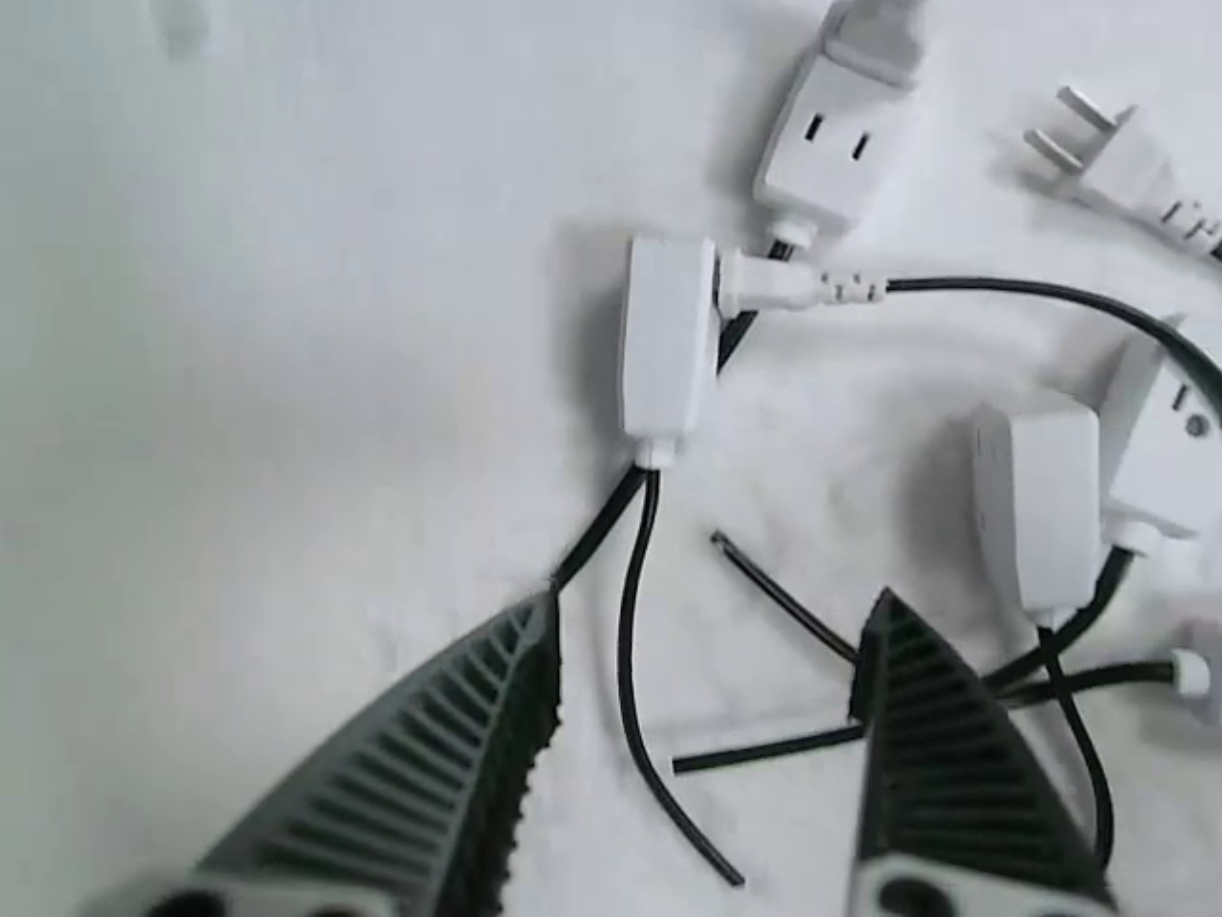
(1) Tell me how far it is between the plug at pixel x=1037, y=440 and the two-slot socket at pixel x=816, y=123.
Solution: 8.8 centimeters
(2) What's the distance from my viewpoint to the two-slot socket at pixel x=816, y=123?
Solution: 20.1 centimeters
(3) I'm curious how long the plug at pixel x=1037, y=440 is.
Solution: 5.6 centimeters
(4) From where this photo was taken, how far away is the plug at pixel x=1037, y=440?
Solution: 19.0 centimeters
